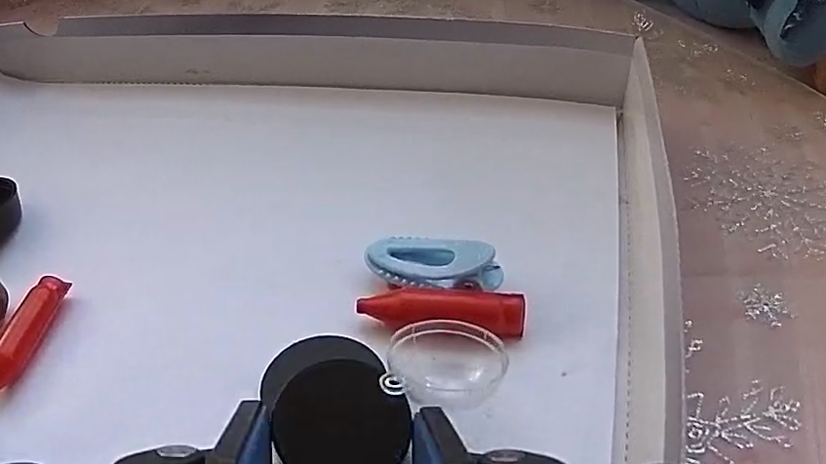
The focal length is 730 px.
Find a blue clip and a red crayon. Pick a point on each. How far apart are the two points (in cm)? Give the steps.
Blue clip: pixel (432, 263), depth ≈ 20.7 cm
Red crayon: pixel (445, 313), depth ≈ 19.5 cm
Difference in the image plane ≈ 1.3 cm
Depth difference = 20.7 - 19.5 = 1.2 cm
Straight-line distance = √(difference in the image plane² + depth difference²) = √(1.3² + 1.2²) = 1.8 cm
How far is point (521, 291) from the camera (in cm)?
20.6
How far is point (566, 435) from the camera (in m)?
0.173
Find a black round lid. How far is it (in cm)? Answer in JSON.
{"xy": [340, 430], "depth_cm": 14.4}
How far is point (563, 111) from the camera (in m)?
0.262
